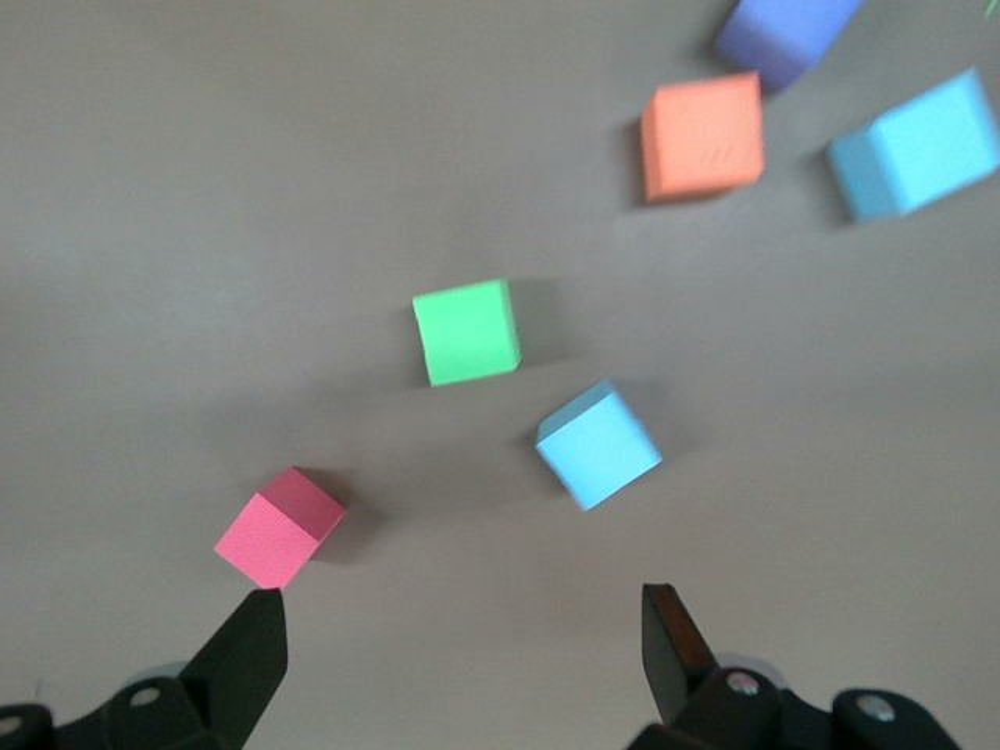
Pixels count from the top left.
The blue cube at (596, 446) sits on which side of the fingers, left or right?
=> right
The orange block at (703, 125) sits on which side of the fingers, left or right?
=> right
how far forward must the claw go to be level with the green block at (466, 327)
In centimetres, please. A rough figure will do. Just the number.
=> 25
